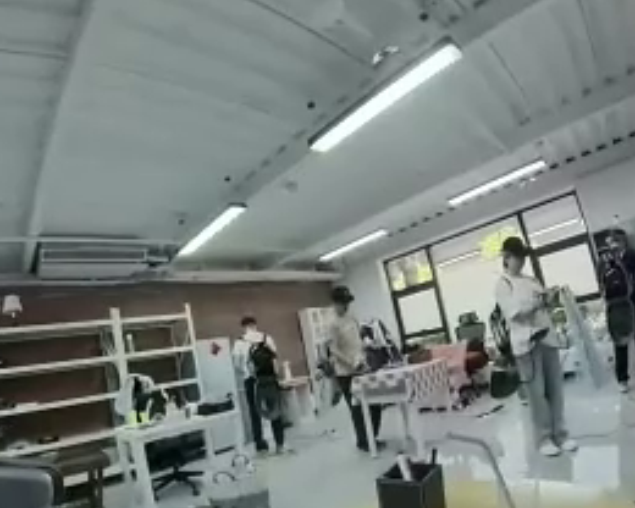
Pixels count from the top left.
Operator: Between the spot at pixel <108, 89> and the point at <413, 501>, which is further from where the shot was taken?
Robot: The spot at pixel <108, 89> lies farther out.
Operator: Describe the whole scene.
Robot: The tilted view shows a room with a pale ceiling, long strip lights and dark-framed windows on the right. Several people stand on a shiny, light floor, some wearing hats or backpacks. Pale shelves stand against a brown wall on the left, with tables and various items spread around the room.
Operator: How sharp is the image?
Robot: Rather blurry and low in detail
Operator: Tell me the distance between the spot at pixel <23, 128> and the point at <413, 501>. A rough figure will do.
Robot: About 3.0 m apart.
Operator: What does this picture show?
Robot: It shows a bright indoor room with several people standing around tables, shelves and assorted belongings.
